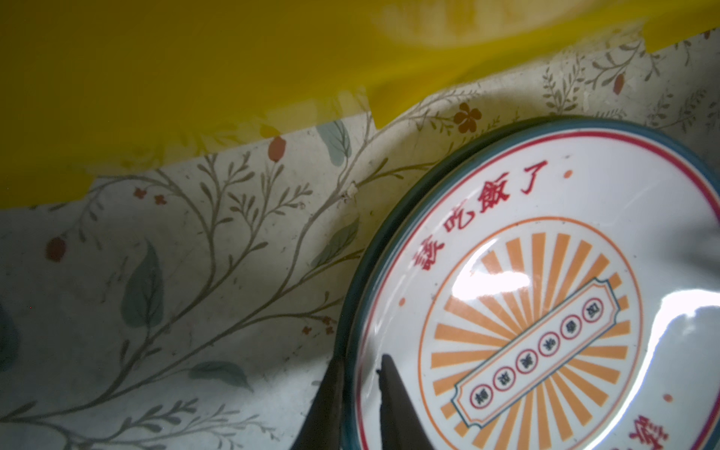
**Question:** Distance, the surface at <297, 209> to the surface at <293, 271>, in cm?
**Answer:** 2.5

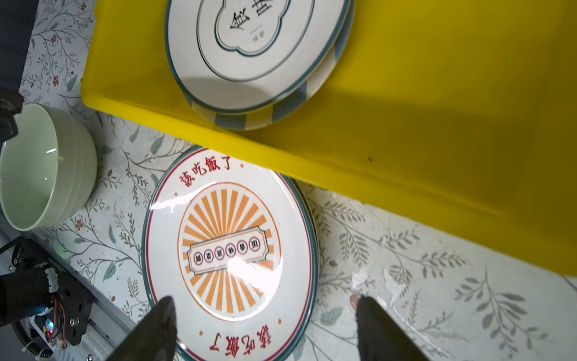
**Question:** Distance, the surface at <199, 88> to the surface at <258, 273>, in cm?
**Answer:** 17.5

